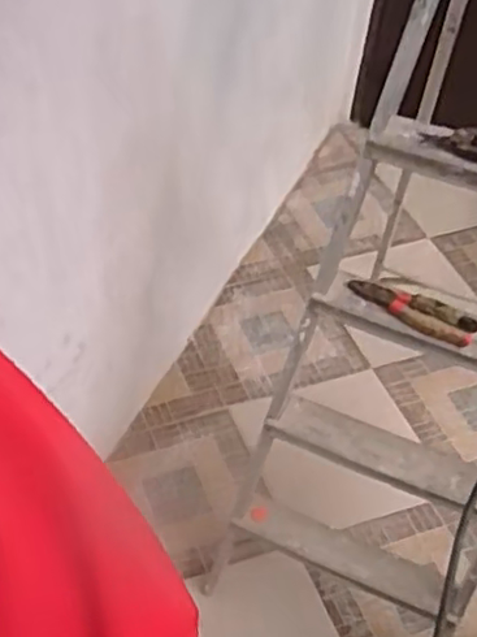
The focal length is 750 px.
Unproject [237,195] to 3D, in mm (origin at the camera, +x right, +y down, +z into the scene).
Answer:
(-10, -356, 2390)

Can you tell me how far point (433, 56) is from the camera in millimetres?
1421

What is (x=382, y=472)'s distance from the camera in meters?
1.26

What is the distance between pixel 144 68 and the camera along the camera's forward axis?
1.30 m

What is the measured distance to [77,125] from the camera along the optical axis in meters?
1.18

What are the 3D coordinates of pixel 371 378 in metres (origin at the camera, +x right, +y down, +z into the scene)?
(0.358, 0.174, 2.084)

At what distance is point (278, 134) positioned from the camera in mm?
2611

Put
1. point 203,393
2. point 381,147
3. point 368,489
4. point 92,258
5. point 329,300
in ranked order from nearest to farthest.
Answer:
point 381,147, point 329,300, point 92,258, point 368,489, point 203,393

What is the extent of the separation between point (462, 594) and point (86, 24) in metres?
1.12

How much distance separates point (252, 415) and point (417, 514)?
0.48 metres

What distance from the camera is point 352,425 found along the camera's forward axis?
4.374 ft

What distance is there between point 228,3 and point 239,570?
118.7 cm

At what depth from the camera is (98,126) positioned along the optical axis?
122.9 cm

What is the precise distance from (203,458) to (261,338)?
18.05 inches

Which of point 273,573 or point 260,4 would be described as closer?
point 273,573

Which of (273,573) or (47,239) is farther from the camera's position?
(273,573)

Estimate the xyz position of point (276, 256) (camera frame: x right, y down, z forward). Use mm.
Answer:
(111, -176, 2403)

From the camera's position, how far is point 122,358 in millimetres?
1680

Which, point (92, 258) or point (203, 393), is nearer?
point (92, 258)

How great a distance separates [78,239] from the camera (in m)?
1.32

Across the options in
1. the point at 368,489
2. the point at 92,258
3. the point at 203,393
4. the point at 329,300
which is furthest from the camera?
the point at 203,393

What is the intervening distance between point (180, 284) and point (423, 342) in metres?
1.05

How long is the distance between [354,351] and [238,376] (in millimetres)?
346
